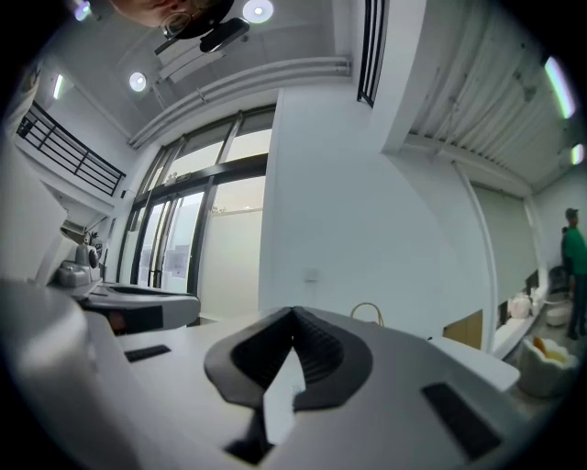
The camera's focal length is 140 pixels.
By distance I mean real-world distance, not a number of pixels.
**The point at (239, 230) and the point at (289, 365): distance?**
133 centimeters

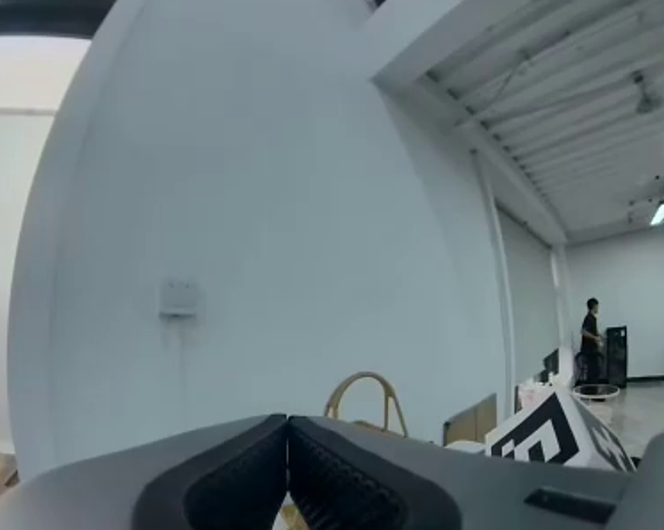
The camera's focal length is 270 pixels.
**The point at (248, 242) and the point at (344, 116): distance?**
74 centimeters

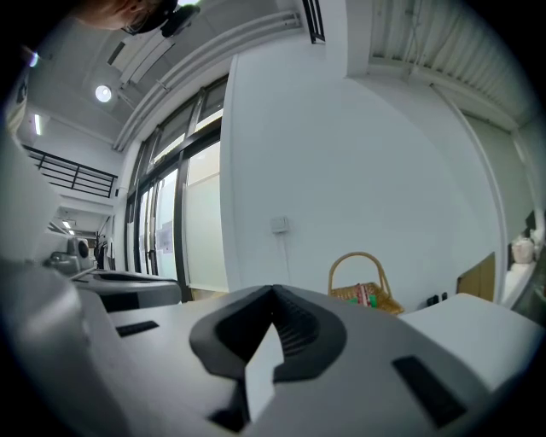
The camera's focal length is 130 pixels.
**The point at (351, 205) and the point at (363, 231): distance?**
14 centimeters

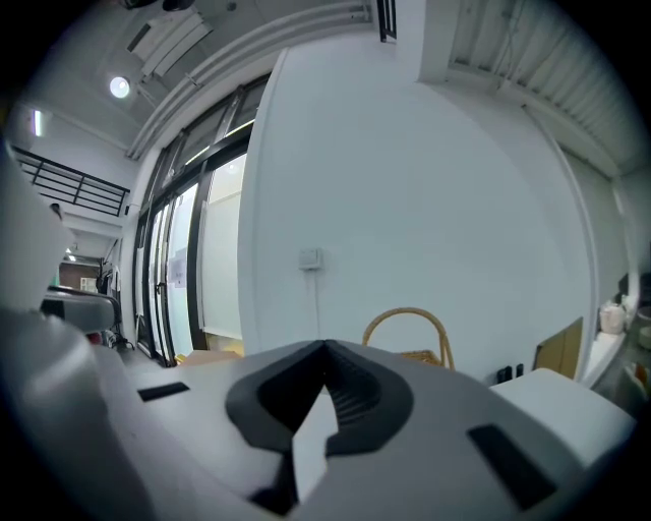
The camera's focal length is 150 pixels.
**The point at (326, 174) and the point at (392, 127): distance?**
43 centimeters

